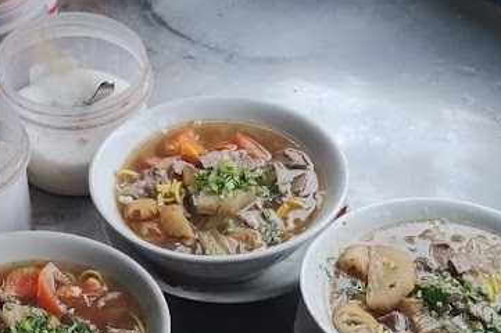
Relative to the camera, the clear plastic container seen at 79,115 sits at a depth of 53.9 inches.
